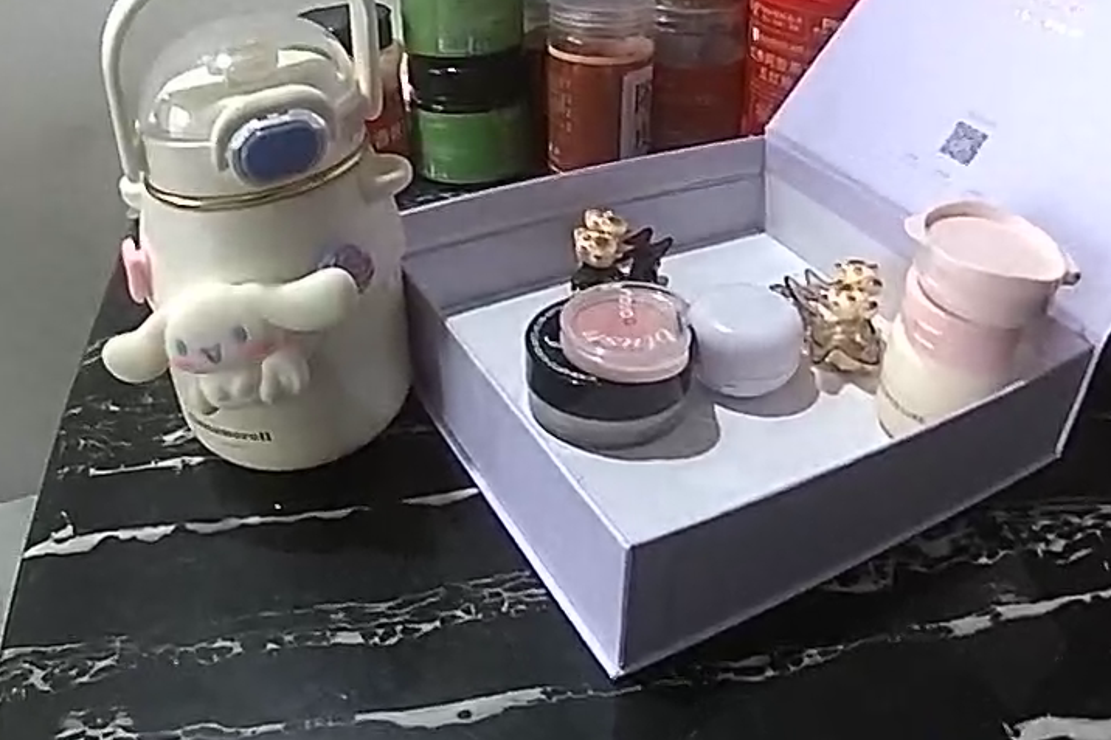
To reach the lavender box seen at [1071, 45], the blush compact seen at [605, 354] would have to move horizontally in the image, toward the right.
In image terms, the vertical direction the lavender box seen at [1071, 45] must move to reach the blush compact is down.
